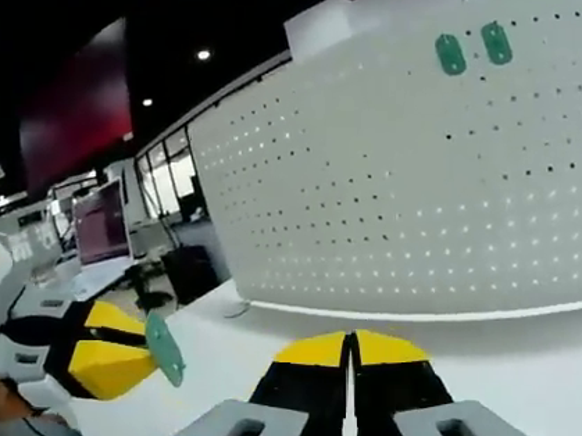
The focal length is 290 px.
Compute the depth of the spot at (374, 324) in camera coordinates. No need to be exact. Approximately 384 millimeters.
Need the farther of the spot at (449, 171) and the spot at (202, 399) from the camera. The spot at (202, 399) is the farther one.
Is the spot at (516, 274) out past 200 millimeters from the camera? yes
